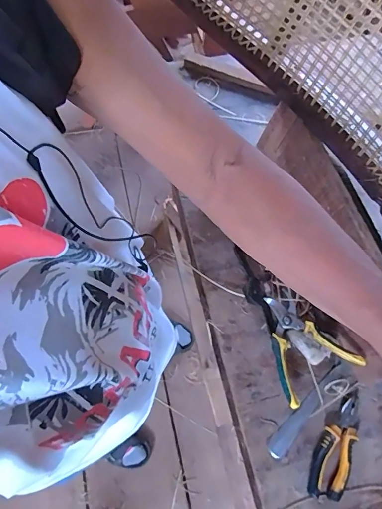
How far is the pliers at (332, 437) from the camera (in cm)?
59.4
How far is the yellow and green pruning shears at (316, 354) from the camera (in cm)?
64.0
